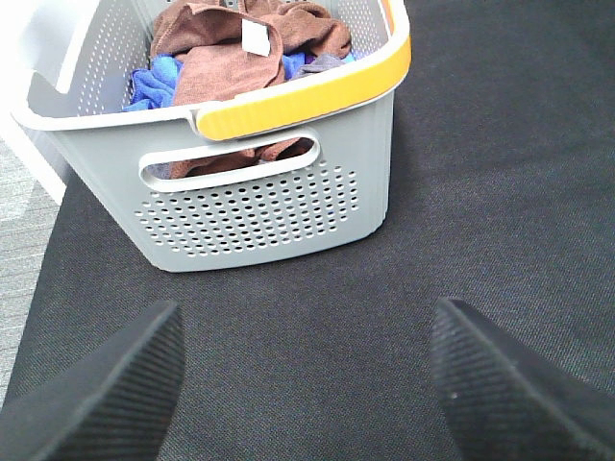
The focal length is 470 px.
(1) how much do i slide the jaws over and up or down so they're lined up on the blue cloth at (153, 81)
(in cm) Leave out the unit. Count right and down as positive.
Solution: [-15.1, -2.2]
(2) Check: the grey basket at (269, 211) lies to the left of the end effector? (Y/N)
Solution: Y.
(3) Along the direction of approach, how far does the grey basket at (269, 211) lie ahead of the tips, in cm? Leave out the unit.
Solution: 24.7
(4) How far must the jaws travel forward to reach the level of the blue cloth at (153, 81), in cm? Leave out the unit.
Solution: 40.5
